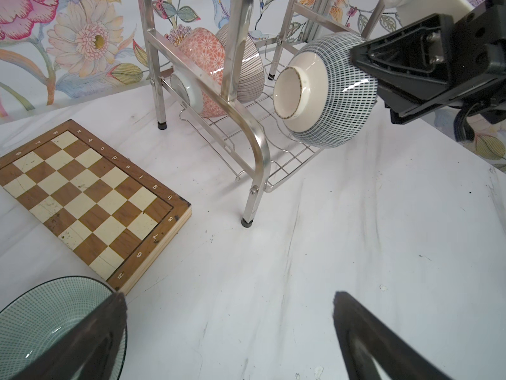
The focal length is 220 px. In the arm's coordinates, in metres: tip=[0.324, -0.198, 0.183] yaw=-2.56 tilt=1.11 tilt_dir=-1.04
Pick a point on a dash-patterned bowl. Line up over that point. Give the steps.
Dash-patterned bowl: at (324, 96)
Spot straight below the gripper: (209, 336)
Offset right in the image ≈ 0.092 m
Offset up in the image ≈ 0.168 m
Image right, in the arm's axes = (cos(yaw), sin(yaw)) = (cos(-2.56), sin(-2.56)) = (-0.836, -0.549)
Image up, in the arm's axes = (-sin(yaw), cos(yaw)) = (0.549, -0.836)
Move = offset right · image right + offset up · image up = 0.092 · (-0.836, -0.549) + 0.168 · (0.549, -0.836) = (0.015, -0.191) m
Target = tip + move = (0.324, -0.198) + (0.015, -0.191) = (0.339, -0.389) m
Length of the move = √(0.015² + (-0.191)²) = 0.192 m
Lined up before the move (within 0.02 m)? 0.192 ≥ 0.02, so no
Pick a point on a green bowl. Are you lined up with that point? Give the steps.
Green bowl: at (37, 325)
Spot straight below the gripper: (209, 336)
Offset right in the image ≈ -0.158 m
Offset up in the image ≈ 0.006 m
Image right, in the arm's axes = (cos(yaw), sin(yaw)) = (cos(-2.56), sin(-2.56)) = (-0.836, -0.549)
Image up, in the arm's axes = (-sin(yaw), cos(yaw)) = (0.549, -0.836)
Move = offset right · image right + offset up · image up = -0.158 · (-0.836, -0.549) + 0.006 · (0.549, -0.836) = (0.135, 0.082) m
Target = tip + move = (0.324, -0.198) + (0.135, 0.082) = (0.459, -0.116) m
Length of the move = √(0.135² + 0.082²) = 0.158 m
Lined up (within 0.02 m)? 0.158 ≥ 0.02, so no
